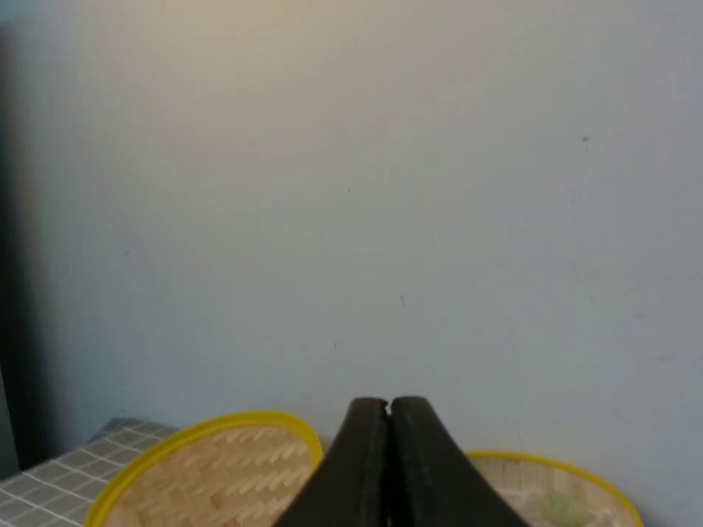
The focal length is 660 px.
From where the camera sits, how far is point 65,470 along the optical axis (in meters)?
0.87

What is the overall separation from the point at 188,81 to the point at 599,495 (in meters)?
0.62

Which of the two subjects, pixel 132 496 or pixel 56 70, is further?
pixel 56 70

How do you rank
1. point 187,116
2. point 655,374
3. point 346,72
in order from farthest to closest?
point 187,116 > point 346,72 > point 655,374

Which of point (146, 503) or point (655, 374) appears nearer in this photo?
point (655, 374)

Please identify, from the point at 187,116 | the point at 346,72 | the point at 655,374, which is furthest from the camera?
the point at 187,116

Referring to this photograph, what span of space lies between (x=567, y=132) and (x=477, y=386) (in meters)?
0.26

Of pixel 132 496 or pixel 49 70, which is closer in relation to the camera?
pixel 132 496

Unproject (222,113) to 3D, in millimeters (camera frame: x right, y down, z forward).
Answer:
(-147, -171, 765)

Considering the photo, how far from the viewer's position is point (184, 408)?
2.991 ft

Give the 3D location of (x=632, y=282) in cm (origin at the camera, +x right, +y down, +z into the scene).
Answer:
(23.9, 1.6, 56.2)

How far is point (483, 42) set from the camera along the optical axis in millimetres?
587

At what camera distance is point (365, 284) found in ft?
2.33

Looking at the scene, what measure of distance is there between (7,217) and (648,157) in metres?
0.91

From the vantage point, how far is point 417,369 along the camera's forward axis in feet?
2.29

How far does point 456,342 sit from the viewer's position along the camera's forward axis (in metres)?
0.67

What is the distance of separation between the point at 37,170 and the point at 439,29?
0.64 meters

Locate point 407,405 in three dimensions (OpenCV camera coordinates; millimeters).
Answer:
(9, 24, 111)

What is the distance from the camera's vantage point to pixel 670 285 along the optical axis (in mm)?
547

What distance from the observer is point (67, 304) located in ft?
3.29

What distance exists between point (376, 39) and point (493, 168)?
0.561 ft

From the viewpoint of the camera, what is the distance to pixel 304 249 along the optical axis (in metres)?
0.74

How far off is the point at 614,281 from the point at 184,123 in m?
0.52
